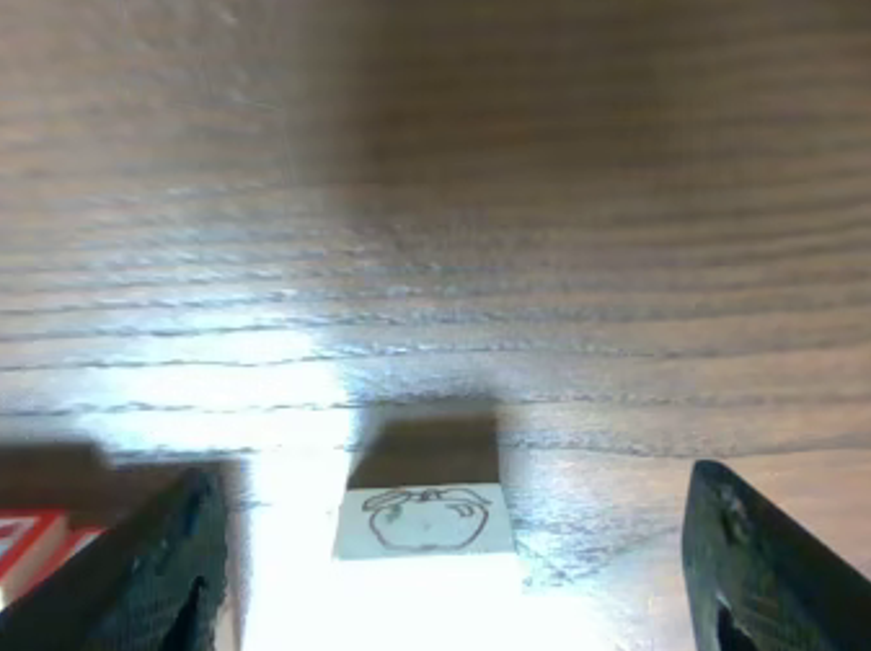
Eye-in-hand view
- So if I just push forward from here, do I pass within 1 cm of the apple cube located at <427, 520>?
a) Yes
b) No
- b
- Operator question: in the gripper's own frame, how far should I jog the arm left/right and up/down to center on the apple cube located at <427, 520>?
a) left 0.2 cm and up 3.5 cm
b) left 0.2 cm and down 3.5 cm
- b
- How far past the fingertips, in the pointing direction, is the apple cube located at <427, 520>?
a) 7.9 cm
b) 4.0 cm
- b
